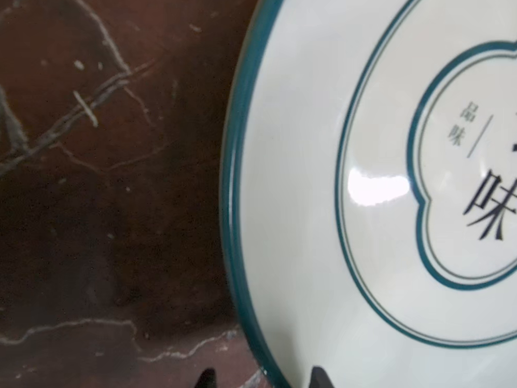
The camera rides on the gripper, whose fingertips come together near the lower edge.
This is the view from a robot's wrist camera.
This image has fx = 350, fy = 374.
Measured only along the gripper's pointing direction, how far away from the fingertips is the plate at (465, 145)?
=> 4.3 centimetres
Operator check: the plate at (465, 145) left or right of TCP?
=> Right
Am I supposed to move up or down in my camera frame to point at the plate at (465, 145)?
=> Up
